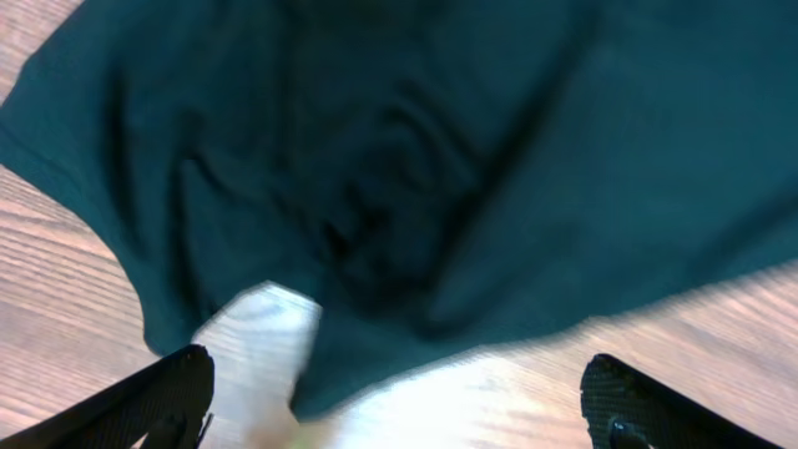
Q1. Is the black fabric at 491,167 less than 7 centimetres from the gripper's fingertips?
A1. No.

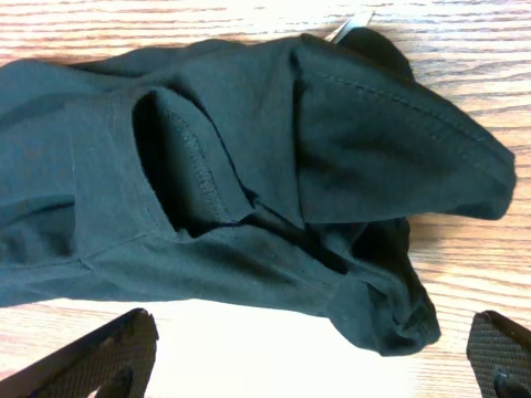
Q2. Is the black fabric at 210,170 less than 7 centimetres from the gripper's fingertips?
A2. No.

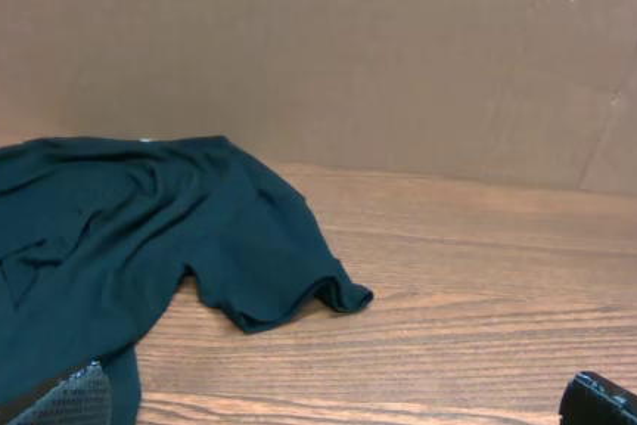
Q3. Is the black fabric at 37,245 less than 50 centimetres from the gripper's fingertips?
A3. Yes.

